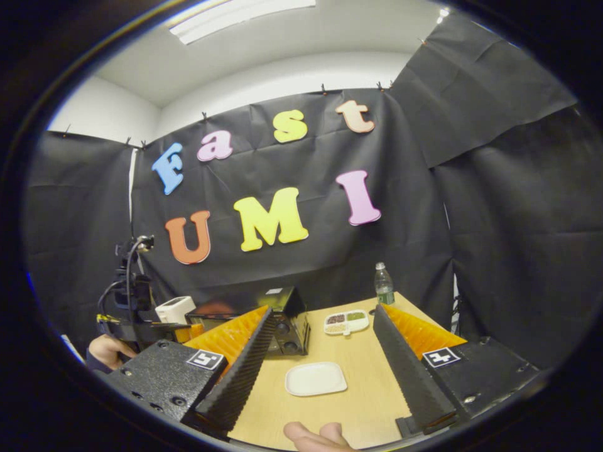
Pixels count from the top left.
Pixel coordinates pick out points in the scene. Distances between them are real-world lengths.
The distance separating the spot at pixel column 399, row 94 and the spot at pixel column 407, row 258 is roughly 1143 mm.
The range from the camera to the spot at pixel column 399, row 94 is 884 mm.
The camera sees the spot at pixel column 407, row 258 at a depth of 919 mm.
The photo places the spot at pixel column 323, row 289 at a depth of 960 mm.
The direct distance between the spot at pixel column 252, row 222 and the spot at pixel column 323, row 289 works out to 537 mm.
